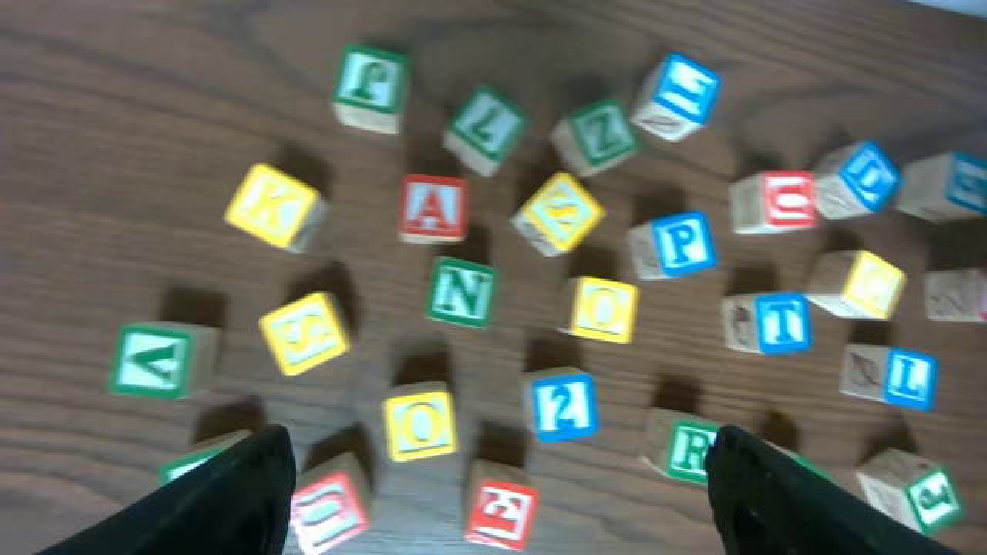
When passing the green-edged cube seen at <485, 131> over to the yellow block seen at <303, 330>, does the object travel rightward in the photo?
no
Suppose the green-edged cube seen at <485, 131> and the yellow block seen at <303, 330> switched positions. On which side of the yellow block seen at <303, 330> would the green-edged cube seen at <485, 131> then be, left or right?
left
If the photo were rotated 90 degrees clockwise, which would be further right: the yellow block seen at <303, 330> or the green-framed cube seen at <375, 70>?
the green-framed cube
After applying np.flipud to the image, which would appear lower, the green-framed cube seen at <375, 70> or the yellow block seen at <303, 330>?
the green-framed cube
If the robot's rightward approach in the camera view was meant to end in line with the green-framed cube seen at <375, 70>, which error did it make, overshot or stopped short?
overshot
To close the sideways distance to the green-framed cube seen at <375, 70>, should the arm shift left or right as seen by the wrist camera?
left
